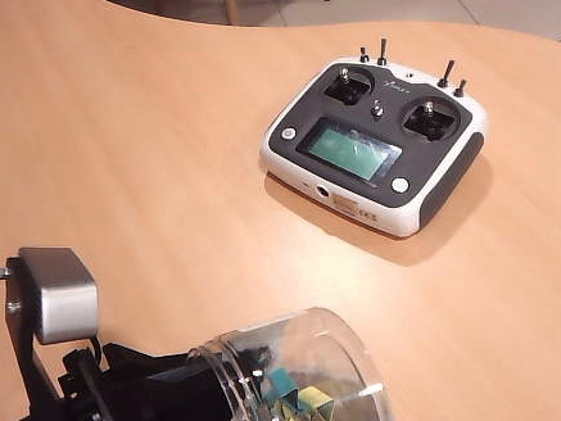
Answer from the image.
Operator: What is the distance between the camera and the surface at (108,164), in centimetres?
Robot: The camera is separated from the surface at (108,164) by 60.1 cm.
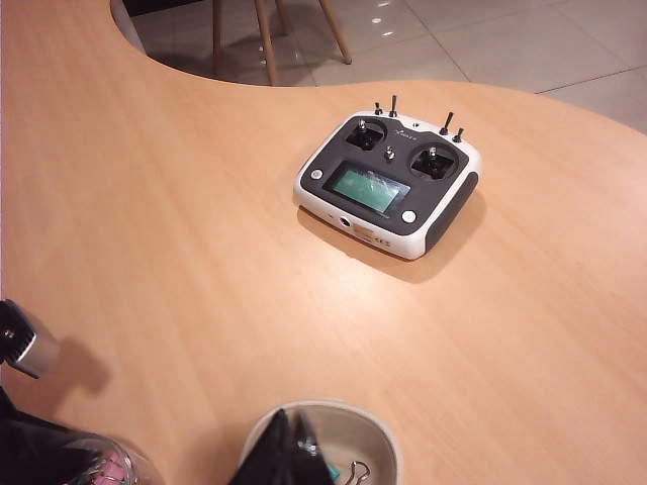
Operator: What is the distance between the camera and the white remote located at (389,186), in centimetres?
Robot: The camera is separated from the white remote located at (389,186) by 47.5 cm.
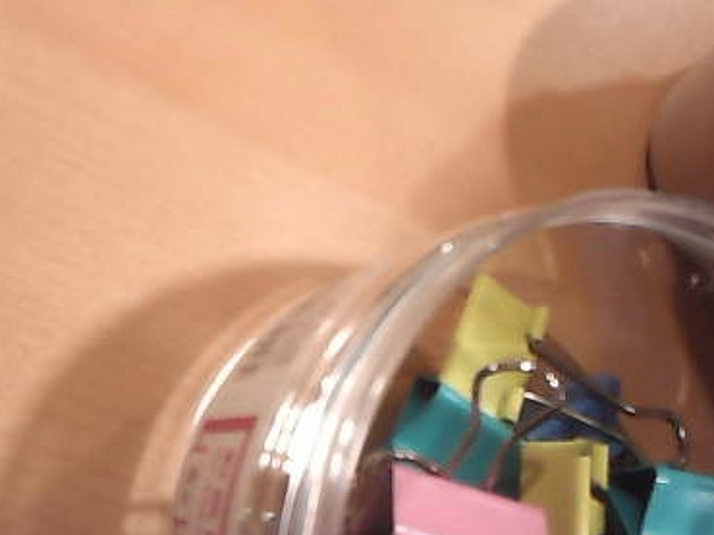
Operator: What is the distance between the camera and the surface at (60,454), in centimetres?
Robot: The camera is separated from the surface at (60,454) by 13.7 cm.
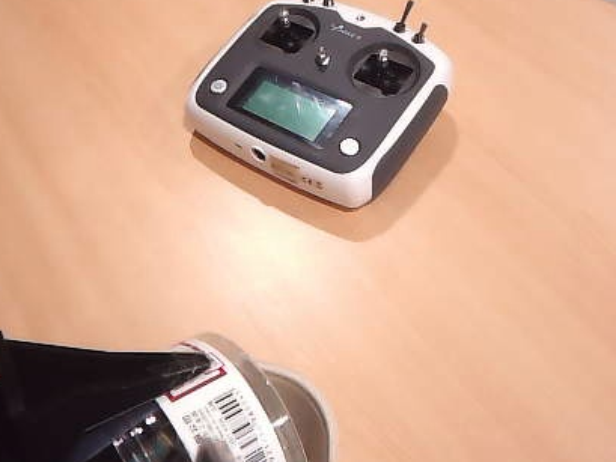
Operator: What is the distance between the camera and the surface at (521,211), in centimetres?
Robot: The camera is separated from the surface at (521,211) by 49.6 cm.
